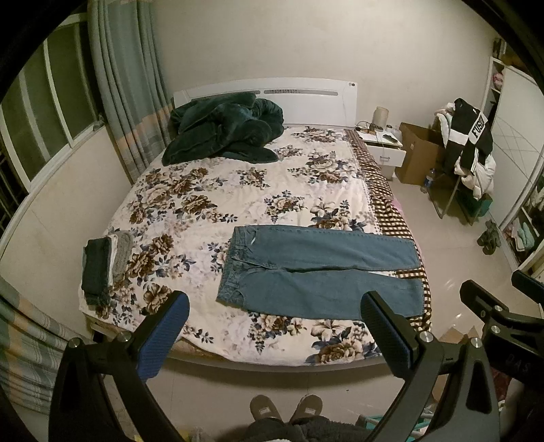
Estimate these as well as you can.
Input: Please report how much more distance separates the camera from pixel (x=139, y=88) than from pixel (x=295, y=272).
Output: 0.39m
Input: Please tell me the depth of pixel (x=241, y=315) as seen from the camera.
Output: 0.74m
Input: Estimate how far from the lens pixel (x=162, y=113) is.
Output: 1.65m
Input: How far away from the viewer does pixel (x=112, y=269) sit?
Output: 0.77m
Input: how far pixel (x=139, y=88) from pixel (x=143, y=172)
Output: 0.82m
